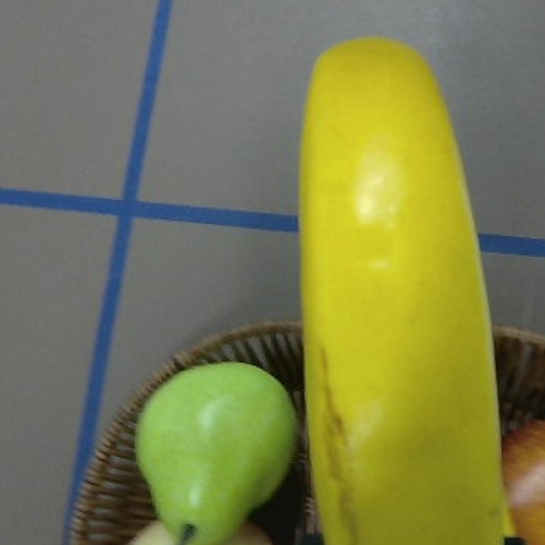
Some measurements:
- the green pear width: 0.077 meters.
- the banana depth: 0.128 meters.
